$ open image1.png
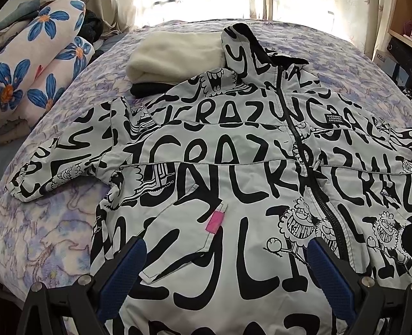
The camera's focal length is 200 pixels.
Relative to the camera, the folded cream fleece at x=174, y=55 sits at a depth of 48.4 centimeters.
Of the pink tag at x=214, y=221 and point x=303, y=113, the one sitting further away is point x=303, y=113.
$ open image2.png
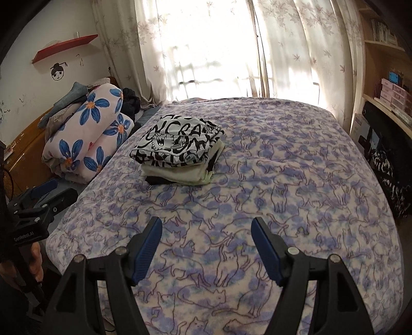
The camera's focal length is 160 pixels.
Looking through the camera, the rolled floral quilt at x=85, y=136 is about 64.4 centimeters away.
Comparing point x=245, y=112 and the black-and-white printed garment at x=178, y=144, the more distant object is point x=245, y=112.
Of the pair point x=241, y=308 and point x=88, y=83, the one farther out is point x=88, y=83.
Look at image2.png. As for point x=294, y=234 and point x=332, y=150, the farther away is point x=332, y=150.
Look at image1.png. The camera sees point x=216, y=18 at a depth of 111.0 centimeters.
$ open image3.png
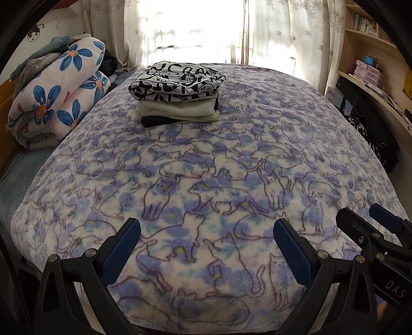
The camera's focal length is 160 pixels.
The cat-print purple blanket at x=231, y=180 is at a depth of 35.1 centimeters.
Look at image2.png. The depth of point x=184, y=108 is 117.9 centimeters.
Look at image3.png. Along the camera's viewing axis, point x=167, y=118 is 51.5 centimeters out.
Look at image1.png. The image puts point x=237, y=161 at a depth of 32.8 centimeters.
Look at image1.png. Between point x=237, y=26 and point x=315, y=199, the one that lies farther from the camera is point x=237, y=26.
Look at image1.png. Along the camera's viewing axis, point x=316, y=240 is 9.6 centimeters out.
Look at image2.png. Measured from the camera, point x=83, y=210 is 57.2 centimeters away.
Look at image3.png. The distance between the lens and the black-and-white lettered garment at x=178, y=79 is 47.5 centimeters.
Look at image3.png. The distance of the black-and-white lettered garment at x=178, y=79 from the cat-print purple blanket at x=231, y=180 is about 39.8 centimeters.
